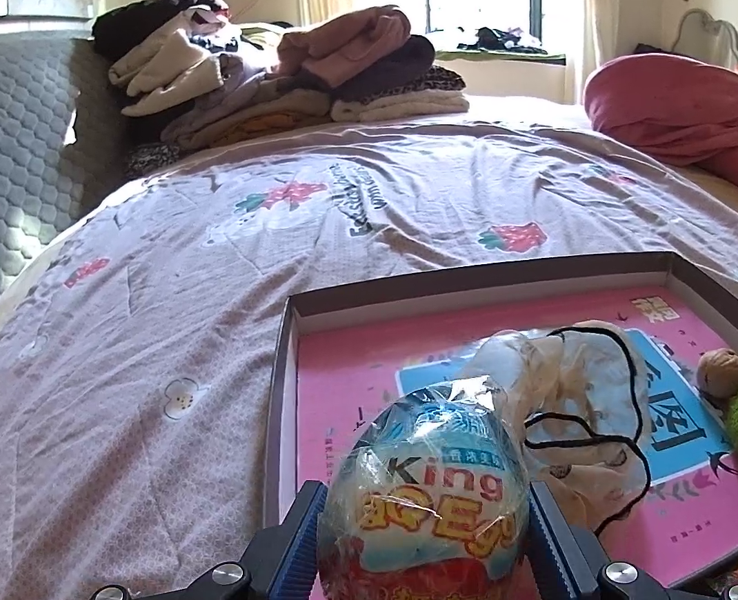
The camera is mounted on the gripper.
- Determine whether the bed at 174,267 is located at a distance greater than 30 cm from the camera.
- yes
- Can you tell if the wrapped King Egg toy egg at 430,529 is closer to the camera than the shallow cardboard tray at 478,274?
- yes
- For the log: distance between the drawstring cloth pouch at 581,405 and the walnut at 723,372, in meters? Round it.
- approximately 0.13 m
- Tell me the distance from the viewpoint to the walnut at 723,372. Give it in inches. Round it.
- approximately 7 in
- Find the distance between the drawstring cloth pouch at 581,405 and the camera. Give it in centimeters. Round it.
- approximately 13 cm
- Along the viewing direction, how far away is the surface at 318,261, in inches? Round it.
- approximately 15 in
